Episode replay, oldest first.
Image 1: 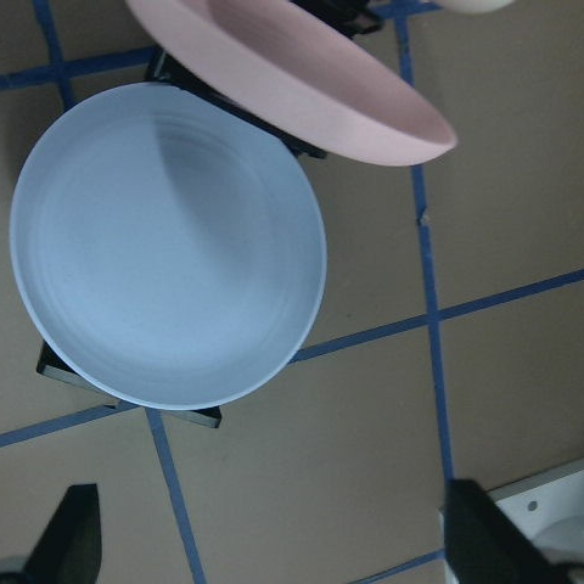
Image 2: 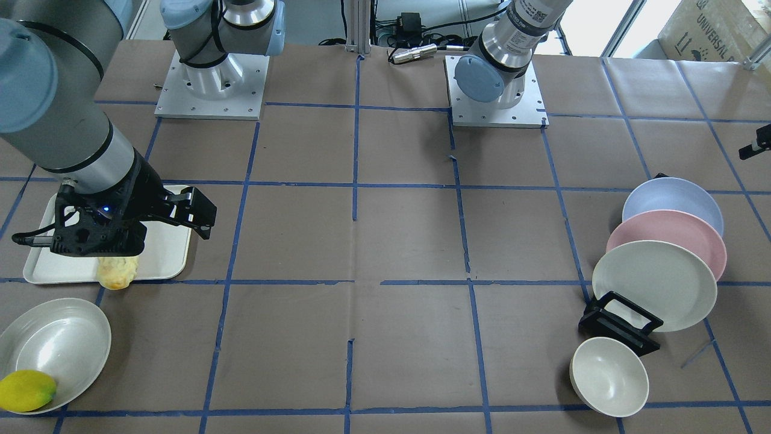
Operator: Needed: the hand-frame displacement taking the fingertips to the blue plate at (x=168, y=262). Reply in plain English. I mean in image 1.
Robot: Go 5.1 centimeters left, 5.4 centimeters up and 22.4 centimeters forward.
